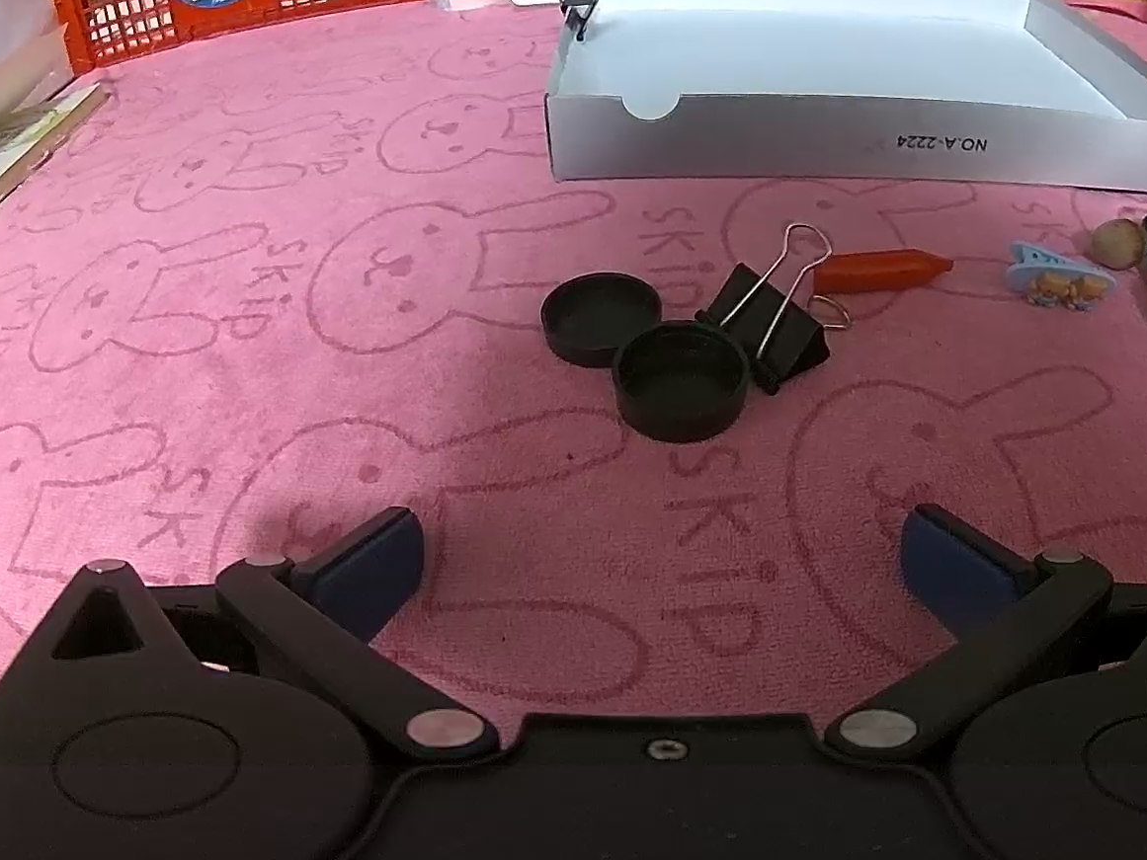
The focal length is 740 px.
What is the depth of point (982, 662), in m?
0.07
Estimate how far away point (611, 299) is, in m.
0.21
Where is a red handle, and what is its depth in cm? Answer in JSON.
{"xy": [887, 269], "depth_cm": 21.7}
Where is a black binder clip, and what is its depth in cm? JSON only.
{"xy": [782, 341], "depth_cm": 19.1}
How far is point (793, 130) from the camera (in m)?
0.26
